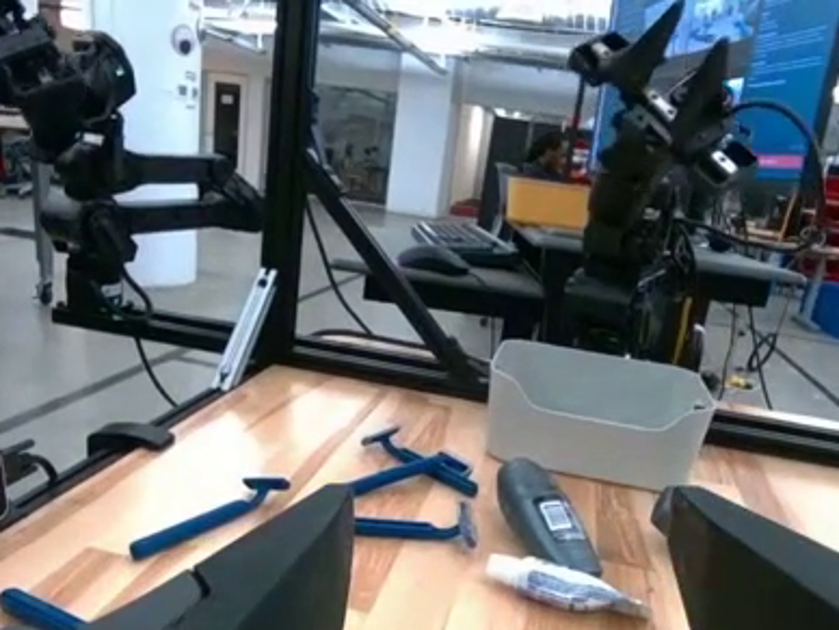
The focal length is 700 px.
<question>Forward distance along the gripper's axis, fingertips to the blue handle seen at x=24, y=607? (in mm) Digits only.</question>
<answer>195</answer>
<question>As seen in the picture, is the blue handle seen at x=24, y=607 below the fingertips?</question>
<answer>yes</answer>
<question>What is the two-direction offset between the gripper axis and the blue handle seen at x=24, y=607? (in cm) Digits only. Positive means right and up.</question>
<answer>[-22, -17]</answer>
